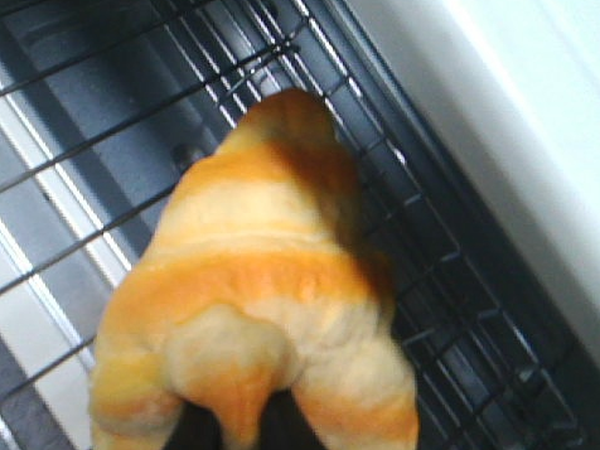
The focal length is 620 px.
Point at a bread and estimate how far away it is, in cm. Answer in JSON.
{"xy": [256, 295], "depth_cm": 11.0}
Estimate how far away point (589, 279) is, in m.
0.076
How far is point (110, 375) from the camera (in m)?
0.114
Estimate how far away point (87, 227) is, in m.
0.205
